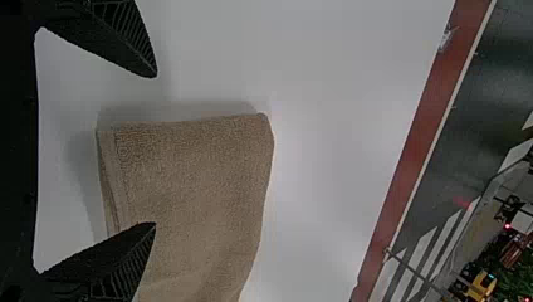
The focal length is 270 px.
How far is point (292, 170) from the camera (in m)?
0.381
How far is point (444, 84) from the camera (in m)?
2.505
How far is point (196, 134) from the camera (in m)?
0.253
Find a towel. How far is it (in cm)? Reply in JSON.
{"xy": [185, 169], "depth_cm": 25.5}
